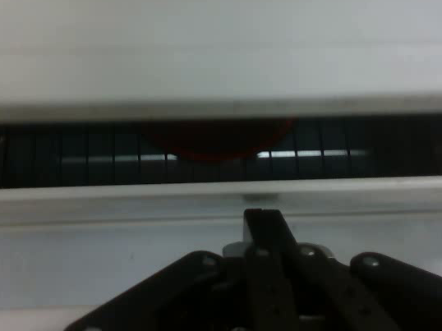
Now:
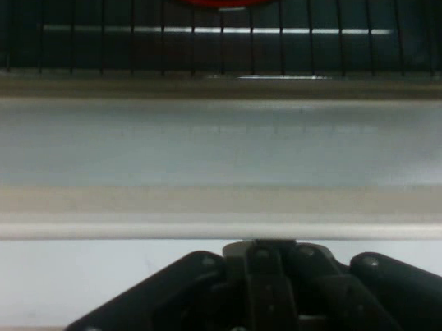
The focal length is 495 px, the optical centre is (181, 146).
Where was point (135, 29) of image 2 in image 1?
[141, 158]
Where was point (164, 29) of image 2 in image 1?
[167, 158]
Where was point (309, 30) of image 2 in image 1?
[294, 154]
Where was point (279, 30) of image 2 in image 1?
[269, 155]
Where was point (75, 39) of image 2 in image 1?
[90, 170]
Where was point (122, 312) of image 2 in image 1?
on the gripper
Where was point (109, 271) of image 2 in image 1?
out of view
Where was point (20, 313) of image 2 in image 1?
out of view
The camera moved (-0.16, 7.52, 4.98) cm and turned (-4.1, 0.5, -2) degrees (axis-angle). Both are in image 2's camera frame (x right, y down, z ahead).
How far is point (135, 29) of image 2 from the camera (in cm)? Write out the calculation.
In image 1: (141, 158)
Lens distortion: small
With the camera's turn undone = (141, 158) rotated by (4.1, -0.5, 2) degrees = (137, 121)
Shift in y = 121 − 29 = 92 px
Pixels from centre = 121 − 146 = -25 px
Depth = (focal length × move down − pixels from centre × move ahead) ÷ shift = (495 × 7.52 − (-25) × 4.98) ÷ 92 = (3722.4 − (-124.5)) ÷ 92 = 3846.9 ÷ 92 = 41.8 cm
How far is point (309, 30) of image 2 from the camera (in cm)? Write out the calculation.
In image 1: (294, 154)
Lens distortion: small
With the camera's turn undone = (294, 154) rotated by (4.1, -0.5, 2) degrees = (290, 122)
Shift in y = 122 − 30 = 92 px
Pixels from centre = 122 − 146 = -24 px
Depth = (focal length × move down − pixels from centre × move ahead) ÷ shift = (495 × 7.52 − (-24) × 4.98) ÷ 92 = (3722.4 − (-119.52)) ÷ 92 = 3841.92 ÷ 92 = 41.8 cm
